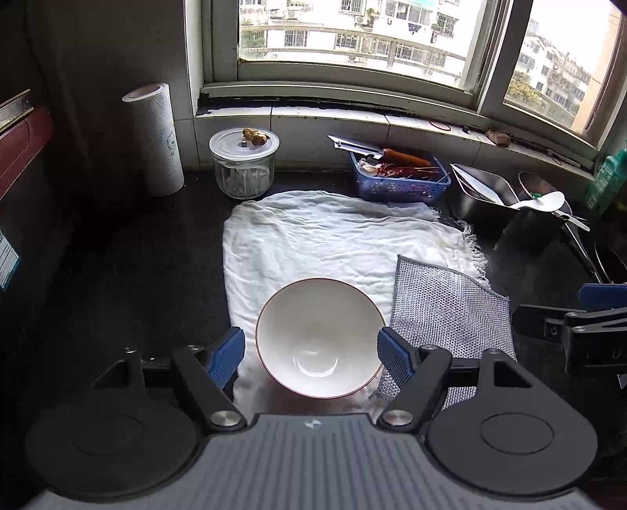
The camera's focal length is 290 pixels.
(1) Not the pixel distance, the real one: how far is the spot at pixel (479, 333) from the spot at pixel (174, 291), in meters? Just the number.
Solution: 0.380
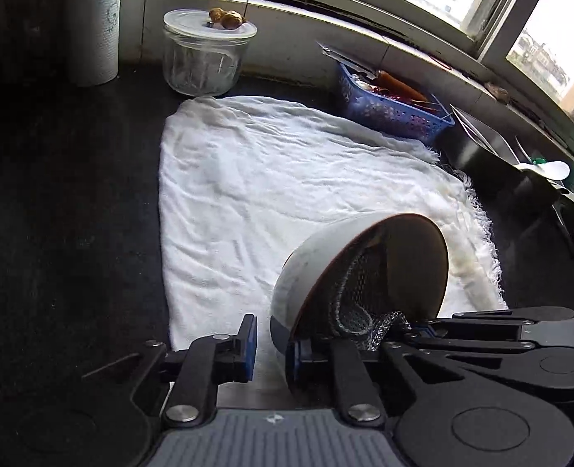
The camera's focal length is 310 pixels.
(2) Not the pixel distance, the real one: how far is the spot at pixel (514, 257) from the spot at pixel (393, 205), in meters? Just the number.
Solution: 0.201
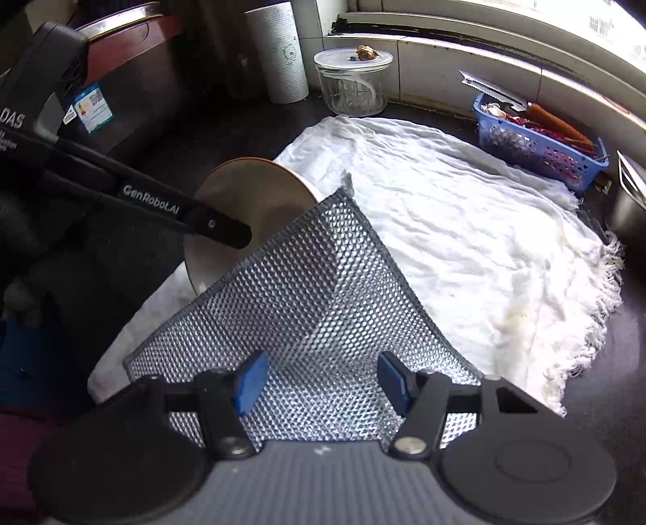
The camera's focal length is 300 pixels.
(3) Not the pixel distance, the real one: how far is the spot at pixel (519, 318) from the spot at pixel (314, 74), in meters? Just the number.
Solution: 0.476
